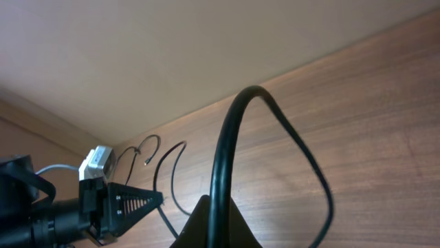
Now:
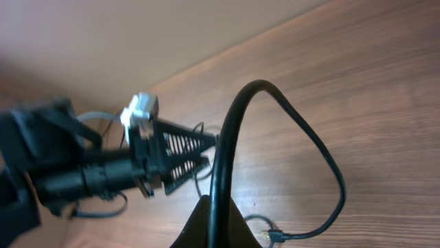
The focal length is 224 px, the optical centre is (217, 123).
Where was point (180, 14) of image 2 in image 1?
[191, 63]
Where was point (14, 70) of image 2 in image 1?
[33, 107]
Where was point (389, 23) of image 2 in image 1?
[380, 78]
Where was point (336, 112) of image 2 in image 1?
[337, 158]
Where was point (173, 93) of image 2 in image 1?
[180, 133]
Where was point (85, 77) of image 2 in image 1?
[98, 115]
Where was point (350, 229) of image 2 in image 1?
out of view
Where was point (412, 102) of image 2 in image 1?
[408, 150]
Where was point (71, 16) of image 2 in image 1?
[94, 62]
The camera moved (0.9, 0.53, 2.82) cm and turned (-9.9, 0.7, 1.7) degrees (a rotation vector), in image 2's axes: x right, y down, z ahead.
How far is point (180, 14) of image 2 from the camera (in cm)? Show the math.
Match in image 1: (191, 63)
Lens distortion: small
Corrected for the turn = (191, 63) rotated by (9.9, -0.7, -1.7) degrees = (184, 20)
Disparity in y = 20 - 14 = 6 px, too small to triangulate
Estimated depth ≈ 61.4 cm
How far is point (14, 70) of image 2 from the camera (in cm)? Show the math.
Match in image 1: (33, 107)
Lens distortion: small
Corrected for the turn = (33, 107) rotated by (9.9, -0.7, -1.7) degrees = (23, 73)
Disparity in x = 23 - 14 = 9 px, too small to triangulate
Estimated depth ≈ 84.1 cm
